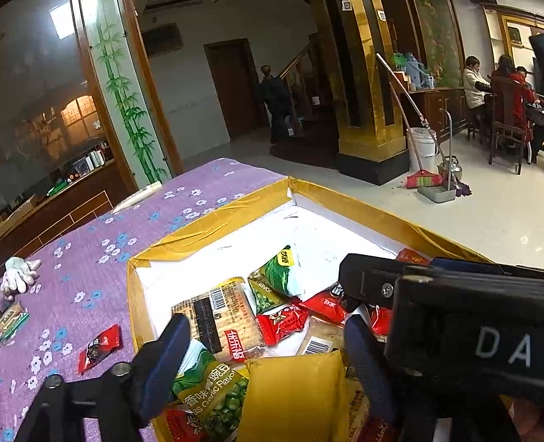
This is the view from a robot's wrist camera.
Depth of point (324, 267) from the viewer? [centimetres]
Roughly 23.8 cm.
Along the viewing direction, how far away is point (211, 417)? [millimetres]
Roughly 107 mm.
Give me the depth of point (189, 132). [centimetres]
Roughly 418.6 cm.
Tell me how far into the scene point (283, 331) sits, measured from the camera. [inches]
Roughly 6.8 in.
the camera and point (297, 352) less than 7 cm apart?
No.
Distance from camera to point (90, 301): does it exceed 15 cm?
Yes.
